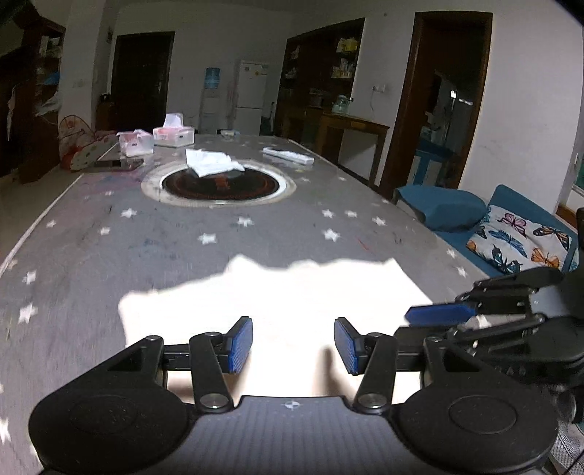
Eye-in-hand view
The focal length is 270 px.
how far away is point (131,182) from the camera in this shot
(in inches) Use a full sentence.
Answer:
The depth of point (131,182) is 18 inches.
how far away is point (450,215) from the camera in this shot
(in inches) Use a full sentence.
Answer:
The depth of point (450,215) is 48 inches.
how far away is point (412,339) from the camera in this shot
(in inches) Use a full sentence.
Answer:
The depth of point (412,339) is 7 inches.
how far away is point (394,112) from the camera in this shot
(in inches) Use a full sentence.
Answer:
The depth of point (394,112) is 87 inches.
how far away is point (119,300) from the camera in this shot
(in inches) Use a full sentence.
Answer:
The depth of point (119,300) is 8 inches.
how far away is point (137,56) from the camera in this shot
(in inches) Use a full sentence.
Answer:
The depth of point (137,56) is 119 inches.
